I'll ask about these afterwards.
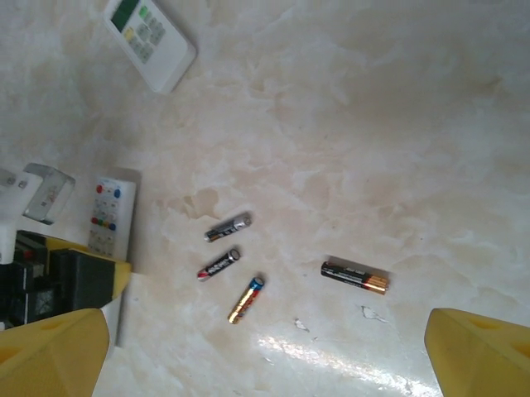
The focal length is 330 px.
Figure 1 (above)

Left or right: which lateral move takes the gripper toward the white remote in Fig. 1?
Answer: Left
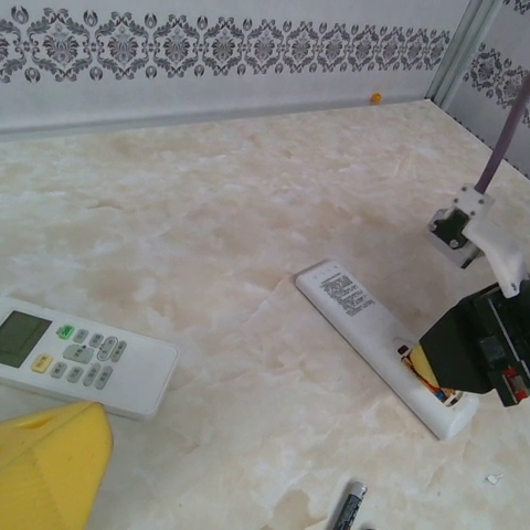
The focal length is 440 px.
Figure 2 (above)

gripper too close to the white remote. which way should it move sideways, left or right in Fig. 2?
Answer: Right
